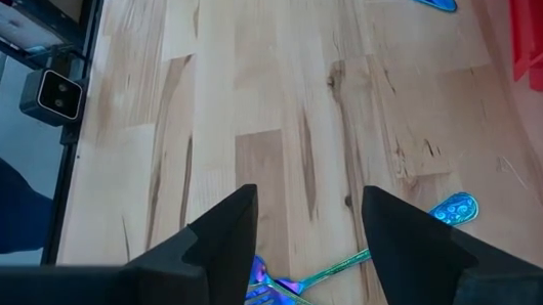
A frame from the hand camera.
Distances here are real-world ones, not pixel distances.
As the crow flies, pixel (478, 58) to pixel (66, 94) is 39.5 cm.
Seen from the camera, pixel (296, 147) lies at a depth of 28.2 cm.
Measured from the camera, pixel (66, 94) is 35.4 cm away.
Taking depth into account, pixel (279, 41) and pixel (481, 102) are 18.3 cm apart.
